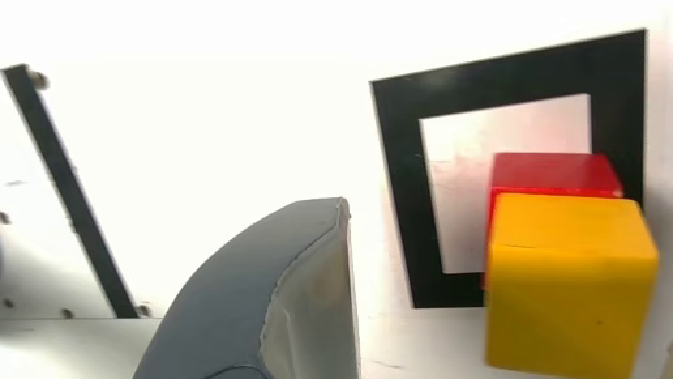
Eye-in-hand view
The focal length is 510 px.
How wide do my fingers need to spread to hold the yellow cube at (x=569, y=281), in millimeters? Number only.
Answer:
39
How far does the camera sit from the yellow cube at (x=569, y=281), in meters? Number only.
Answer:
0.131
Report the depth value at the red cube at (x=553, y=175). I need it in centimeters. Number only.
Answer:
17.2
